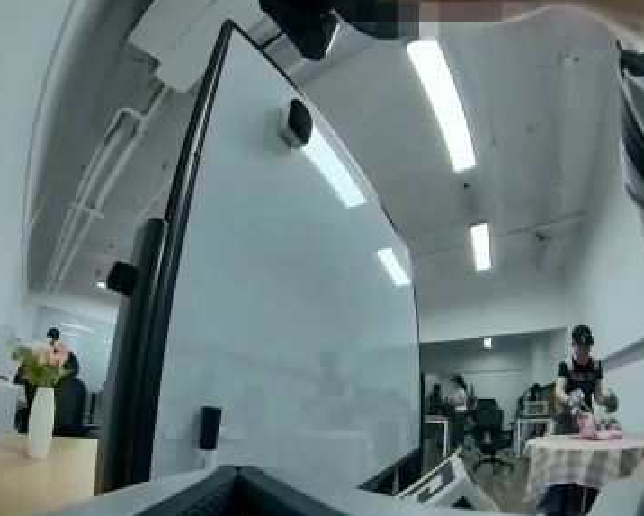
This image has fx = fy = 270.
Q: How far does the spot at (128, 153) lie from the point of view of this shot?
A) 6.1 ft
B) 3.7 ft
C) 2.2 ft
D) 10.3 ft
A: A
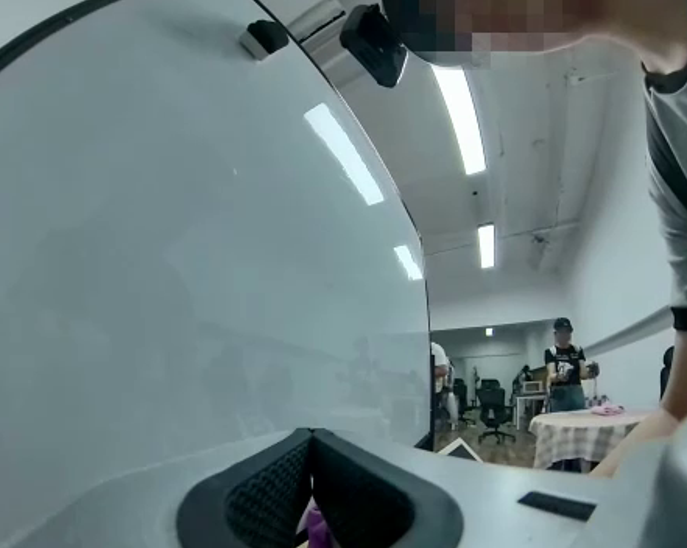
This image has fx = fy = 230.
Q: How far does the spot at (507, 245) lie from the point of view of this shot?
A) 6.4 ft
B) 12.5 ft
C) 3.3 ft
A: B
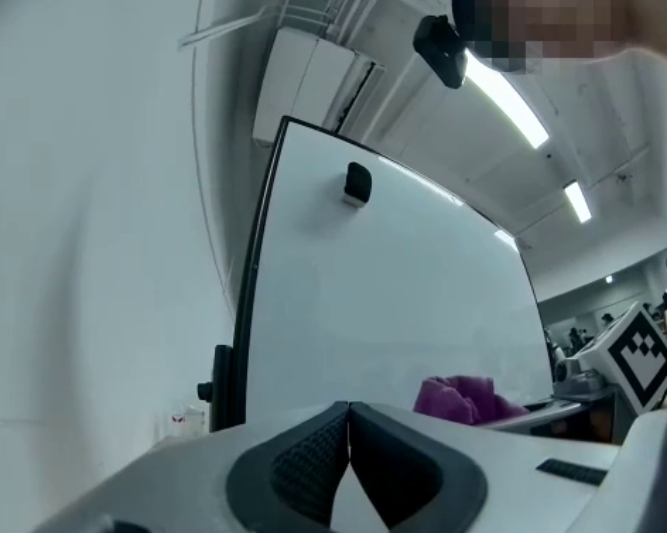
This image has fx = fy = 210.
Q: How far does the spot at (216, 371) lie from the point of view of this shot?
A) 0.4 ft
B) 0.7 ft
C) 1.2 ft
D) 0.3 ft
A: B
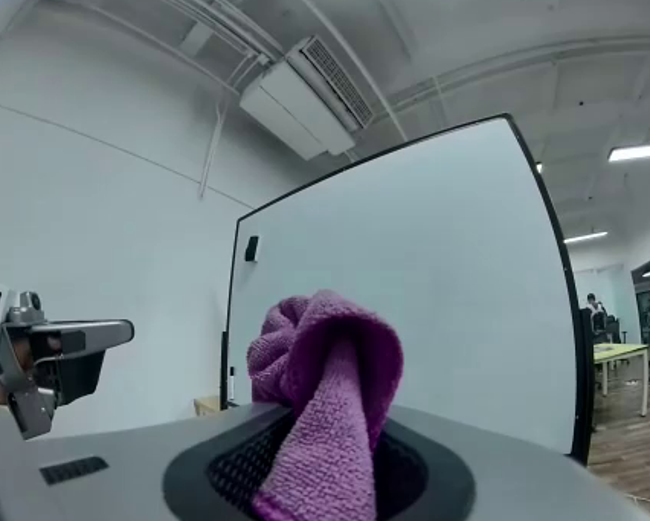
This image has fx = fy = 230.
Q: How far does the spot at (244, 179) lie from the point of view of this shot?
A) 9.4 ft
B) 14.6 ft
C) 6.0 ft
A: C
